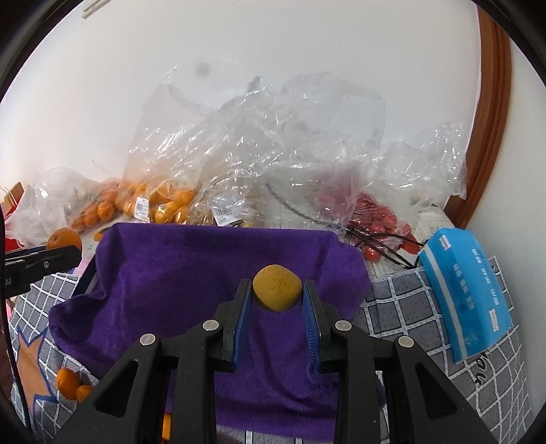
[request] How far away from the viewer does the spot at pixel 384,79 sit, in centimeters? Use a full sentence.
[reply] The distance from the camera to the spot at pixel 384,79 is 24.1 cm.
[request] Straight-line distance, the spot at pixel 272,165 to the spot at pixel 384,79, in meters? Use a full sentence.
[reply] The spot at pixel 272,165 and the spot at pixel 384,79 are 0.251 m apart.
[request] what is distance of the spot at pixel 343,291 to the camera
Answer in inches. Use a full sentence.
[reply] The spot at pixel 343,291 is at a depth of 7.5 in.
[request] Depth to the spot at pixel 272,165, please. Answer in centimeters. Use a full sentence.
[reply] The distance between the lens and the spot at pixel 272,165 is 22.2 cm.
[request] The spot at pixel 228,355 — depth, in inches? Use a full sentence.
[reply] The z-distance from the camera to the spot at pixel 228,355 is 2.5 in.
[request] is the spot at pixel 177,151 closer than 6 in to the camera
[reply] no
